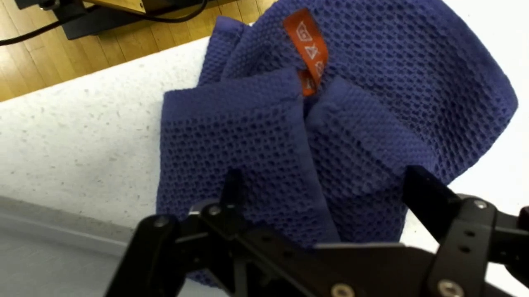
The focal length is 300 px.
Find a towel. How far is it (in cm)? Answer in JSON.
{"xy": [232, 136], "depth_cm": 15.2}
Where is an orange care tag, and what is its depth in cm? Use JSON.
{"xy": [310, 45], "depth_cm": 16.9}
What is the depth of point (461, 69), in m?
0.172
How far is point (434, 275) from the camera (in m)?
0.073
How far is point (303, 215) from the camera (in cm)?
15.6
